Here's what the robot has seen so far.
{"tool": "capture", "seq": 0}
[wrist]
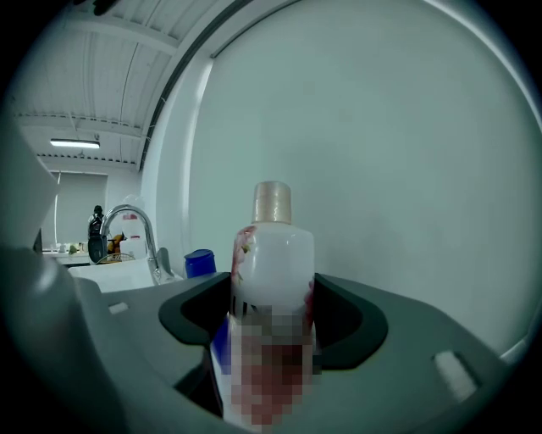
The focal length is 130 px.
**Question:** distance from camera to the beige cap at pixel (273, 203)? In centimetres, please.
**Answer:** About 8.7 cm.

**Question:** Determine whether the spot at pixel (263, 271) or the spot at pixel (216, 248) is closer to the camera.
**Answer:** The spot at pixel (263, 271).

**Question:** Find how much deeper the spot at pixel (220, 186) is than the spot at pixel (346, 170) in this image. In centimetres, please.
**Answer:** About 20.7 cm.

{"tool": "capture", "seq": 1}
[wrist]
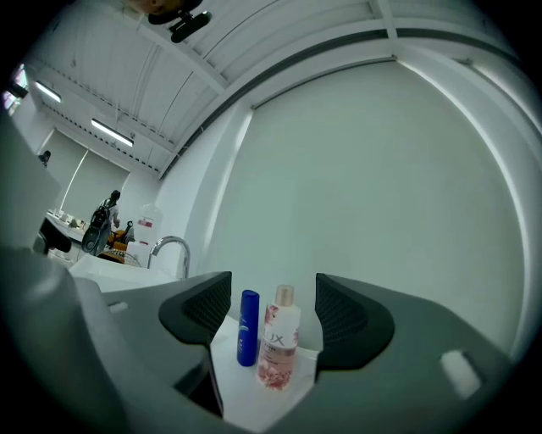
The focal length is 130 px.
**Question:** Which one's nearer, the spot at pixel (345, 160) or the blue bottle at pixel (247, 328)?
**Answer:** The blue bottle at pixel (247, 328).

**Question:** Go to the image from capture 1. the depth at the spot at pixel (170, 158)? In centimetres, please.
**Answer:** About 233.3 cm.

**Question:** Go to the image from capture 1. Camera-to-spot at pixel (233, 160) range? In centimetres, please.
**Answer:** About 94.6 cm.

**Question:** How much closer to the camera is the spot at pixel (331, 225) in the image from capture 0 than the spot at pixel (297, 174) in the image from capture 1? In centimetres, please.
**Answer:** 31.5 cm.

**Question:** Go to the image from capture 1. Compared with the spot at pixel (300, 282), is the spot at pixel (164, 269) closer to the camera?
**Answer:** No.

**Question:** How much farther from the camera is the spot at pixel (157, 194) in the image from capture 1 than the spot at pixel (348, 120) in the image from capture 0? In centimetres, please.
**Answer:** 292.5 cm.

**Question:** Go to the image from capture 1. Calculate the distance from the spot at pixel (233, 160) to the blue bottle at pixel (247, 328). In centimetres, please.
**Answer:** About 101.8 cm.

